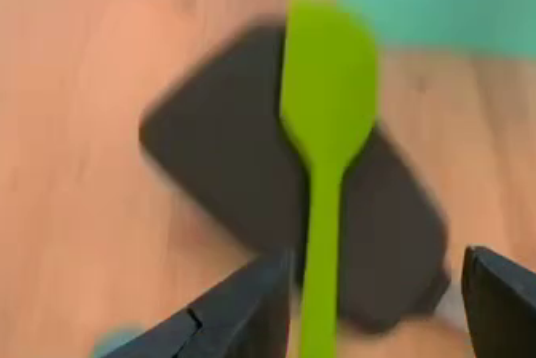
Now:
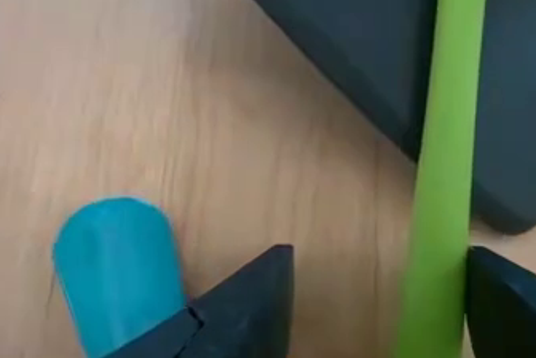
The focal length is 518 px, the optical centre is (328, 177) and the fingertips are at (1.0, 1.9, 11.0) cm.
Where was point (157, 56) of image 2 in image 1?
[149, 244]
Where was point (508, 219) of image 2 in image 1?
[370, 322]
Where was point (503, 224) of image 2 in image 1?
[368, 325]
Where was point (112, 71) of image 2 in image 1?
[122, 254]
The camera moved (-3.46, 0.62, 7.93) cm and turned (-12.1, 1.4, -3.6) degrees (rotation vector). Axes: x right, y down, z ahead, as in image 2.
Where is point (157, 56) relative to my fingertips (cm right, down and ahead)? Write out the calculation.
In image 1: (149, 244)
Lens distortion: small
Corrected for the turn = (149, 244) rotated by (12.1, -1.4, 3.6) degrees = (135, 122)
Disparity in y = 122 - 56 = 66 px
Pixels from centre = 122 - 177 = -55 px
Depth = (focal length × move down - pixels from centre × move ahead) / disparity = (518 × 0.62 - (-55) × 7.93) / 66 = (321.16 - (-436.15)) / 66 = 757.31 / 66 = 11.5 cm
Right of the camera = (x - centre x) × depth / focal length = (157 - 328) × 11.5 / 518 = -3.8 cm
Down from the camera = (y - centre y) × depth / focal length = (56 - 177) × 11.5 / 518 = -2.7 cm
Offset = (right, down, depth) - fingertips = (-3.8, -2.7, 11.5) - (1.0, 1.9, 11.0) = (-4.8, -4.6, 0.5) cm
Would closing now pinch that exact spot? no
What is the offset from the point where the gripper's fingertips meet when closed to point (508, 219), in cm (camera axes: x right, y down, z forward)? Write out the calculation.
In image 1: (370, 322)
Lens distortion: small
Corrected for the turn = (370, 322) rotated by (12.1, -1.4, 3.6) degrees = (351, 211)
Disparity in x = 351 - 508 = -157 px
Pixels from centre = 351 - 328 = 23 px
Depth = (focal length × move right - pixels from centre × move ahead) / disparity = (518 × (-3.46) - 23 × 7.93) / (-157) = (-1792.28 - 182.39) / (-157) = -1974.67 / (-157) = 12.6 cm
Right of the camera = (x - centre x) × depth / focal length = (508 - 328) × 12.6 / 518 = 4.4 cm
Down from the camera = (y - centre y) × depth / focal length = (219 - 177) × 12.6 / 518 = 1.0 cm
Offset = (right, down, depth) - fingertips = (4.4, 1.0, 12.6) - (1.0, 1.9, 11.0) = (3.4, -0.9, 1.6) cm
Would closing now pinch that exact spot? no
